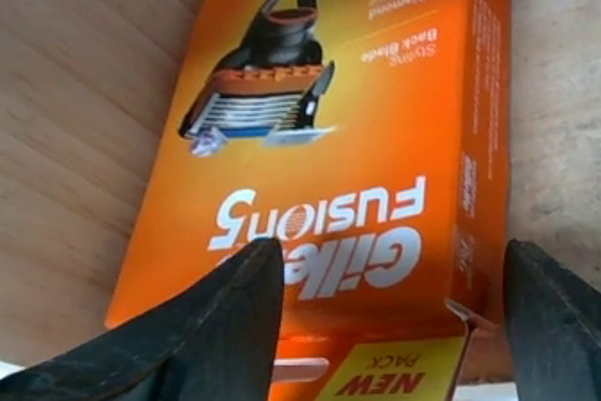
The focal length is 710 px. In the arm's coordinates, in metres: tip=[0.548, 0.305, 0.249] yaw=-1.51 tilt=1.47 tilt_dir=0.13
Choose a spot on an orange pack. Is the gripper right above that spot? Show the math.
Orange pack: pixel (338, 120)
Spot straight below the gripper: (379, 244)
Offset right in the image ≈ -0.010 m
Offset up in the image ≈ 0.035 m
Image right, in the arm's axes = (cos(yaw), sin(yaw)) = (cos(-1.51), sin(-1.51)) = (0.061, -0.998)
Image up, in the arm's axes = (-sin(yaw), cos(yaw)) = (0.998, 0.061)
Move = offset right × image right + offset up × image up = -0.010 × (0.061, -0.998) + 0.035 × (0.998, 0.061) = (0.034, 0.012) m
Goal = tip + move = (0.548, 0.305) + (0.034, 0.012) = (0.582, 0.317) m
Distance to move = √(0.034² + 0.012²) = 0.036 m
Lined up (within 0.02 m)? 0.036 ≥ 0.02, so no
